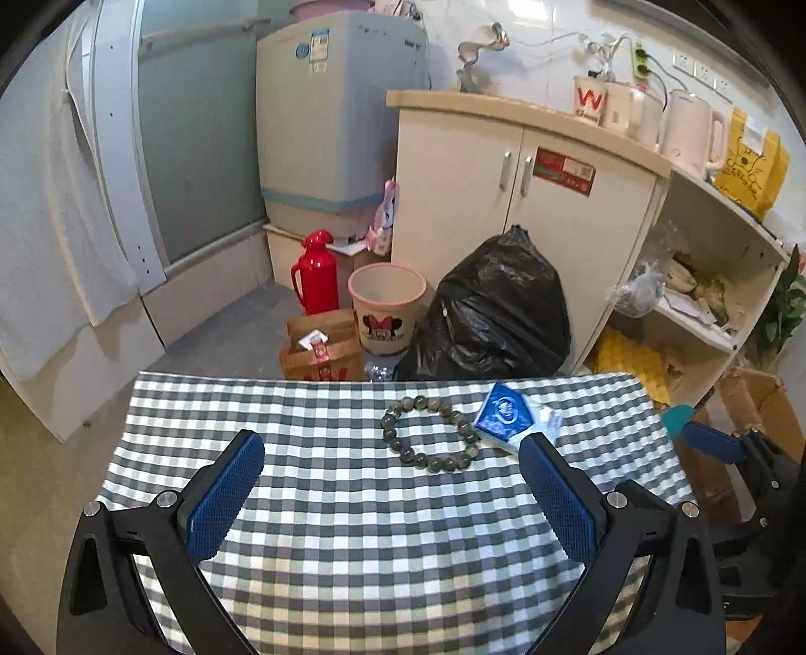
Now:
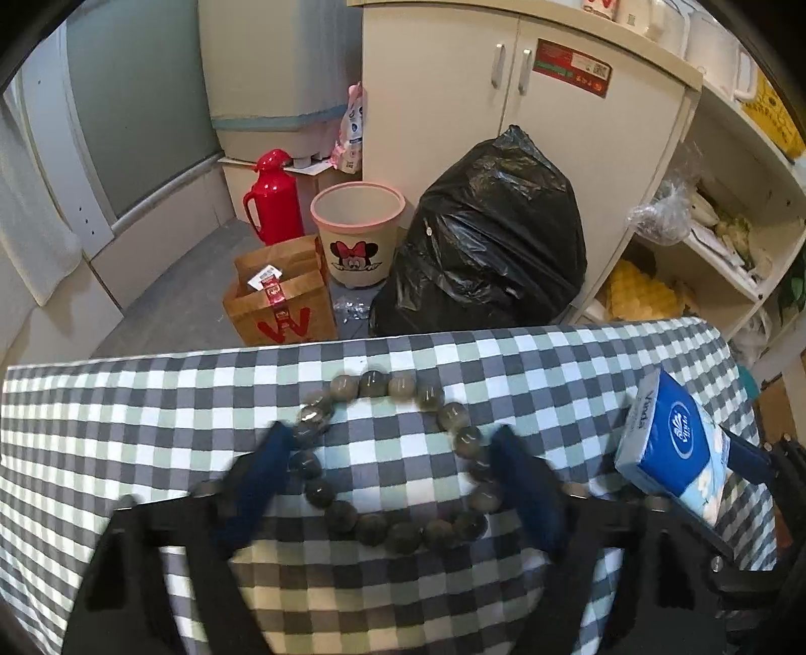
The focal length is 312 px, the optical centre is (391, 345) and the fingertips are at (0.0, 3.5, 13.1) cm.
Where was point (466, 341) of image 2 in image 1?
[464, 385]
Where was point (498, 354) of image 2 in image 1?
[480, 391]
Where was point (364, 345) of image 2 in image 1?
[415, 385]
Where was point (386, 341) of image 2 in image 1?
[425, 383]
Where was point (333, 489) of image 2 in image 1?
[402, 445]
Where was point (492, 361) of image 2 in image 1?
[477, 394]
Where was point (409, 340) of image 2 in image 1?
[436, 383]
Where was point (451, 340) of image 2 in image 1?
[457, 384]
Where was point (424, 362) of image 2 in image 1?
[444, 393]
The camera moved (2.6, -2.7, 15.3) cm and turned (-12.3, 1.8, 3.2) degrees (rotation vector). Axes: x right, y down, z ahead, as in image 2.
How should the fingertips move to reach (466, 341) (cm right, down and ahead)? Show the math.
Same point in image 1: (464, 385)
Lens distortion: small
Without the rotation = (464, 385) rotated by (12.3, -1.8, -3.2) degrees = (454, 314)
Parallax in y = 314 - 341 = -27 px
Pixels from centre = 314 - 345 = -31 px
Depth = (focal length * move down - pixels from centre * move ahead) / parallax = (312 * (-2.7) - (-31) * 15.3) / (-27) = (-842.4 - (-474.3)) / (-27) = -368.1 / (-27) = 13.6 cm
Right of the camera = (x - centre x) * depth / focal length = (466 - 391) * 13.6 / 312 = 3.3 cm
Down from the camera = (y - centre y) * depth / focal length = (341 - 345) * 13.6 / 312 = -0.2 cm
Offset = (right, down, depth) - fingertips = (3.3, -0.2, 13.6) - (0.0, 3.5, 13.1) = (3.3, -3.7, 0.5) cm
Between the fingers? no
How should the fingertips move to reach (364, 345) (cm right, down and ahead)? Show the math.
Same point in image 1: (415, 385)
Lens distortion: small
Without the rotation = (415, 385) rotated by (12.3, -1.8, -3.2) degrees = (405, 317)
Parallax in x = 405 - 364 = 41 px
Pixels from centre = 405 - 391 = 14 px
Depth = (focal length * move right - pixels from centre * move ahead) / parallax = (312 * 2.6 - 14 * 15.3) / 41 = (811.2 - 214.2) / 41 = 597 / 41 = 14.6 cm
Right of the camera = (x - centre x) * depth / focal length = (364 - 391) * 14.6 / 312 = -1.3 cm
Down from the camera = (y - centre y) * depth / focal length = (345 - 345) * 14.6 / 312 = 0.0 cm
Offset = (right, down, depth) - fingertips = (-1.3, 0.0, 14.6) - (0.0, 3.5, 13.1) = (-1.3, -3.5, 1.5) cm
Between the fingers? no
